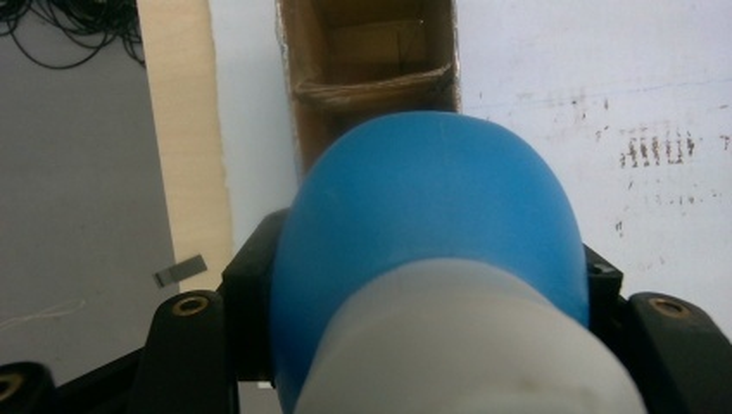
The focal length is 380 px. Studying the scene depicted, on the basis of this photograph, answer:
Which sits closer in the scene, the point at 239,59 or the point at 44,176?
the point at 239,59

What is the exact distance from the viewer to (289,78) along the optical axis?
0.766ft

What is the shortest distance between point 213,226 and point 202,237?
1.9cm

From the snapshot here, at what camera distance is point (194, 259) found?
447 millimetres

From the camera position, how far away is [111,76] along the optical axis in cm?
108.7

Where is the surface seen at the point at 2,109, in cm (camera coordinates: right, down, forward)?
(-108.9, -29.4, 111.6)

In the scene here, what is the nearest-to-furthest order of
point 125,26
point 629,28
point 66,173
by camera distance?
point 629,28, point 125,26, point 66,173

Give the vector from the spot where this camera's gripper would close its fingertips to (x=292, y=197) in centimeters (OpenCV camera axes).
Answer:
(-9.1, -1.8, 30.1)

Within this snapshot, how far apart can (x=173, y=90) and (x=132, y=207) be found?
0.863m

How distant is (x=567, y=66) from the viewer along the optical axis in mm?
375

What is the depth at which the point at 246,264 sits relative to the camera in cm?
8.9

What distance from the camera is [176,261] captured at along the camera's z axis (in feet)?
1.479

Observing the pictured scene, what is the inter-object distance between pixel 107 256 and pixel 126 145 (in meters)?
0.347

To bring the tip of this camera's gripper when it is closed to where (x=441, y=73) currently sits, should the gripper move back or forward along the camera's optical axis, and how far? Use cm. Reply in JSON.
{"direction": "forward", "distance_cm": 11.1}

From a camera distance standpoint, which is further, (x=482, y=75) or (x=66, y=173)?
(x=66, y=173)

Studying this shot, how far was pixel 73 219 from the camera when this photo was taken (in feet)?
3.749

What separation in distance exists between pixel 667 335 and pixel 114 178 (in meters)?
1.331

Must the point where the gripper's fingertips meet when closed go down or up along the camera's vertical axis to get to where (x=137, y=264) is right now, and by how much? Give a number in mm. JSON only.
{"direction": "down", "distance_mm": 168}

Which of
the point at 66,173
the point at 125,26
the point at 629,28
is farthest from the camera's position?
the point at 66,173

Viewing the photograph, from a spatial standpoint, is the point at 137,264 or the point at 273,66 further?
the point at 137,264

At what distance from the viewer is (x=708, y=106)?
37.1 cm

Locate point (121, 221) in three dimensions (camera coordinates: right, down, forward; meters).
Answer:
(-0.743, 0.043, 1.130)

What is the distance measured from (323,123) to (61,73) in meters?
1.215

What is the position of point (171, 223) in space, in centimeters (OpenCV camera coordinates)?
(-23.2, 1.9, 44.4)

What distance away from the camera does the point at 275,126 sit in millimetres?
407

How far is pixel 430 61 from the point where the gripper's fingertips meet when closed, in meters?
0.284

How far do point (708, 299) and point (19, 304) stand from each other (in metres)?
1.673
